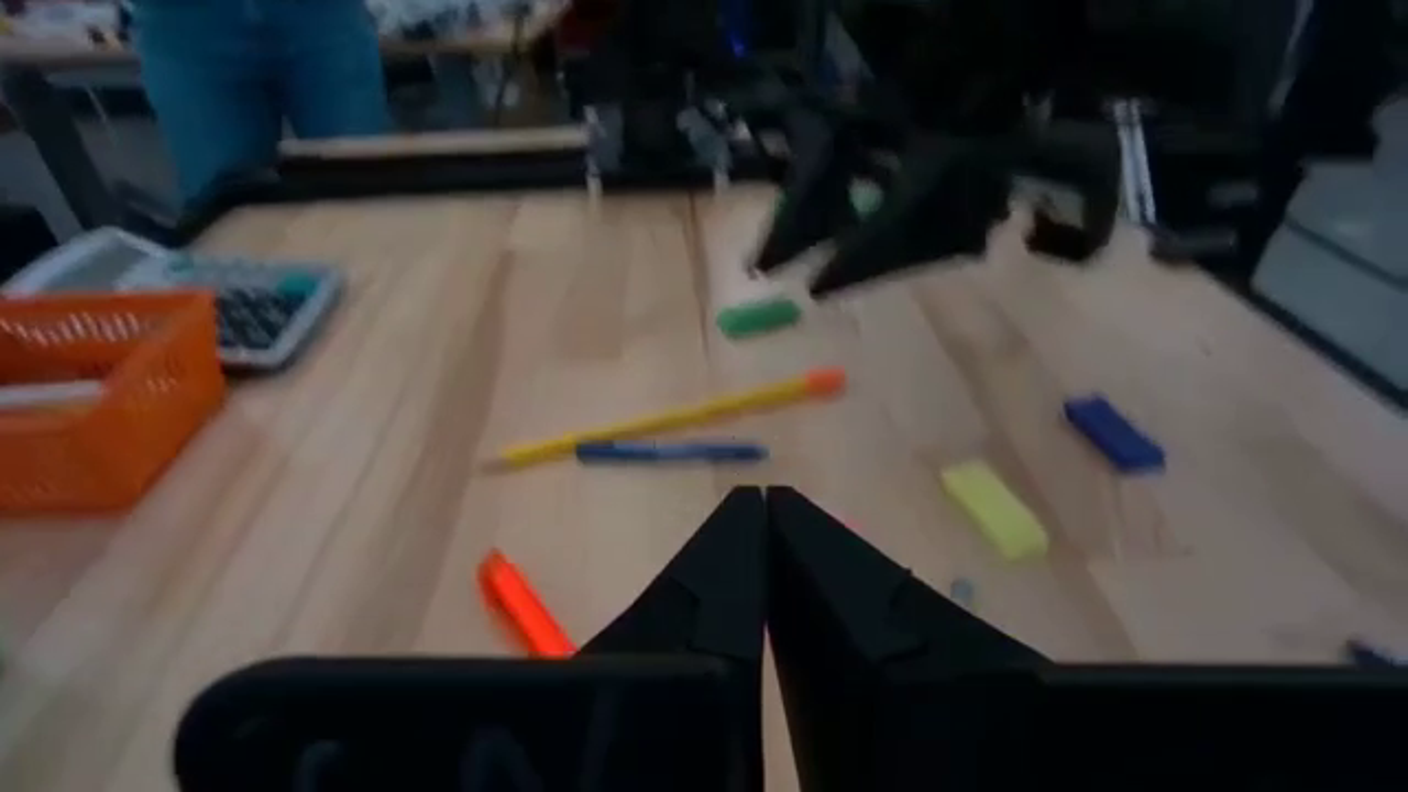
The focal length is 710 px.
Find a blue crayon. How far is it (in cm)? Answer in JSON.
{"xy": [1127, 447], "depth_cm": 32.4}
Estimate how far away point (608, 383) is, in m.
0.383
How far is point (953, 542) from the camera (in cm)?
28.8
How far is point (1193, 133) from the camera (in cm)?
61.5
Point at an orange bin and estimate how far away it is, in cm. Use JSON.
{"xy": [111, 348], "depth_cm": 36.5}
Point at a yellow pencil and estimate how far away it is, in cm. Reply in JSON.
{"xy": [823, 381], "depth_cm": 37.3}
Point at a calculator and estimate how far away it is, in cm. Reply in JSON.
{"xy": [276, 295], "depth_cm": 43.5}
